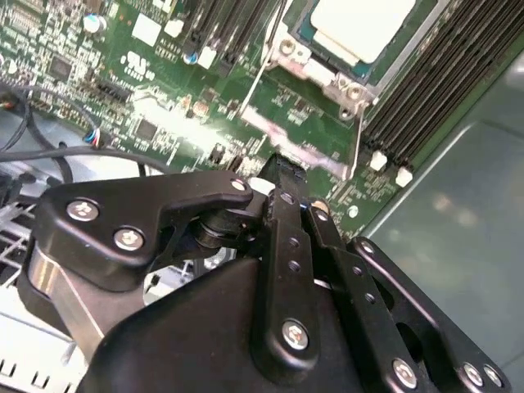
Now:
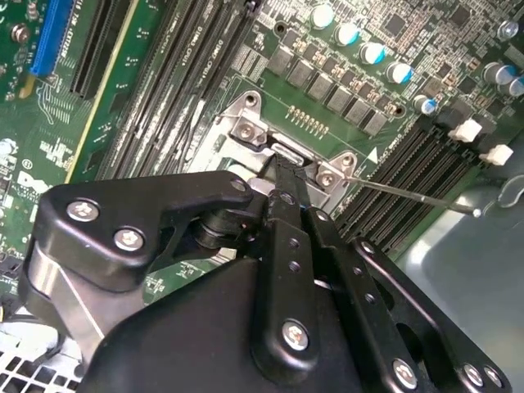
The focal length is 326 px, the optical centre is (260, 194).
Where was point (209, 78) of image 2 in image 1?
out of view
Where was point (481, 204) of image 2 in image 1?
out of view
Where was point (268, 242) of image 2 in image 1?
on the gripper
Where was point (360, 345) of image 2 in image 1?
on the gripper
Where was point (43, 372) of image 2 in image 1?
hidden
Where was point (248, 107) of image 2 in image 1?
out of view
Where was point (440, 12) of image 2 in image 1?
out of view
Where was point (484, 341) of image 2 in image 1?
out of view
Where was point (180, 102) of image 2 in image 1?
out of view
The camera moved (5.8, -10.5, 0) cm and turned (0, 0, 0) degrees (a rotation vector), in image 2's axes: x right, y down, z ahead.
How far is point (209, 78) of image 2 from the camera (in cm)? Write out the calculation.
Same point in image 1: out of view, so can't triangulate
Depth ~ 14.6 cm
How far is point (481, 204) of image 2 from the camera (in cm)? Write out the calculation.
Same point in image 1: out of view, so can't triangulate
Depth ~ 16.3 cm
